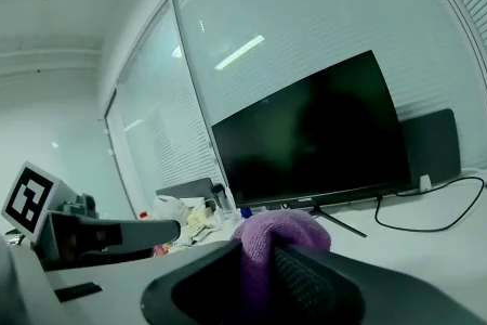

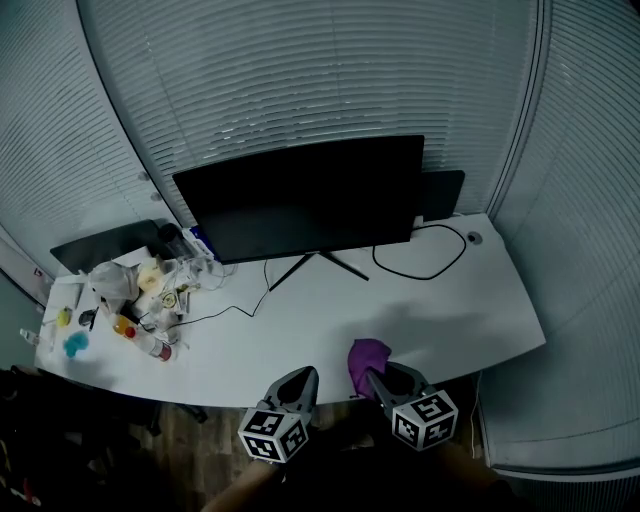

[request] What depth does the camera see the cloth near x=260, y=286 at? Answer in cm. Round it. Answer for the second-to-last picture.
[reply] approx. 9 cm
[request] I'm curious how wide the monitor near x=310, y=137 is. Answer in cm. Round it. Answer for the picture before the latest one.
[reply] approx. 36 cm
